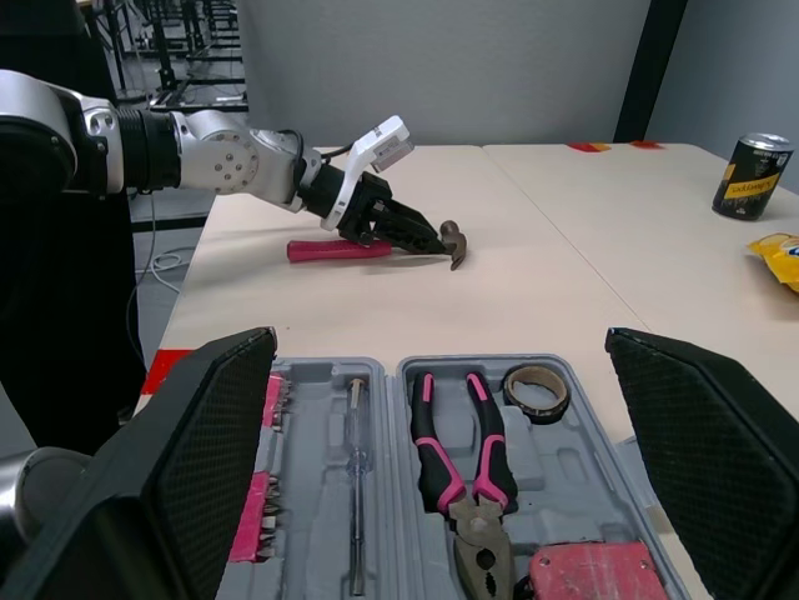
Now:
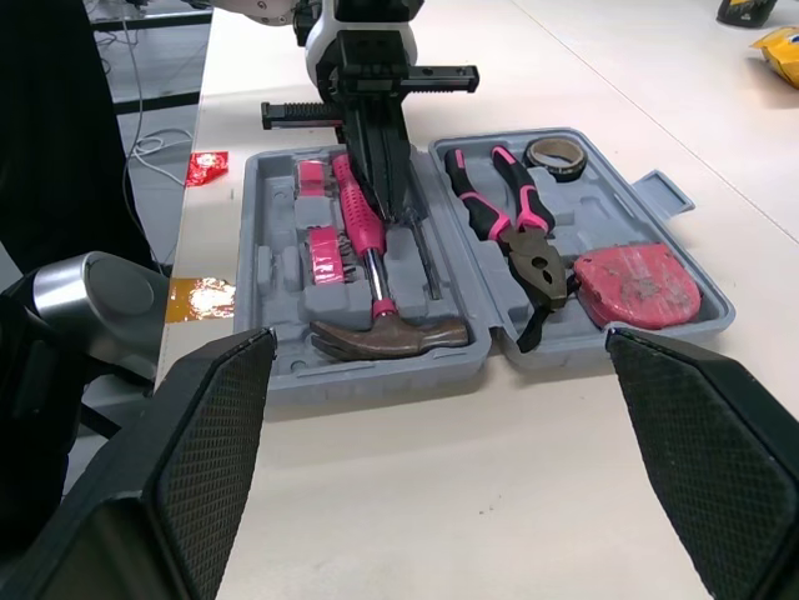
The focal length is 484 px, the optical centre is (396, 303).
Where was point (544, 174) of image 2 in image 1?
[518, 416]
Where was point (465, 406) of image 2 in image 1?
out of view
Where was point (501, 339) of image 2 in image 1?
out of view
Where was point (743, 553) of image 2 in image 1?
on the gripper
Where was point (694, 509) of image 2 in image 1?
on the gripper
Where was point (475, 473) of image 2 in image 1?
out of view
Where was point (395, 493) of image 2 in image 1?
out of view
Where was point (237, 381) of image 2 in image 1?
on the gripper
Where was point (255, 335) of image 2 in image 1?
on the gripper
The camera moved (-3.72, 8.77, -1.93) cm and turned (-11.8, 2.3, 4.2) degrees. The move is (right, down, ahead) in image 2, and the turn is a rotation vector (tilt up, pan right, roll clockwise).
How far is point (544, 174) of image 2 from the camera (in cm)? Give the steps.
Match in image 1: (518, 416)
Lens distortion: small
With the camera's turn undone = (518, 416) rotated by (11.8, -2.3, -4.2) degrees = (499, 306)
Parallax in y = 306 - 174 = 132 px
Pixels from centre = 306 - 303 = 3 px
Depth = (focal length * move down - pixels from centre * move ahead) / parallax = (484 * 8.77 - 3 * (-1.93)) / 132 = (4244.68 - (-5.79)) / 132 = 4250.47 / 132 = 32.2 cm
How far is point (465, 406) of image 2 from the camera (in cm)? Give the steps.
Match in image 1: out of view, so can't triangulate
Estimated depth ~ 21.6 cm
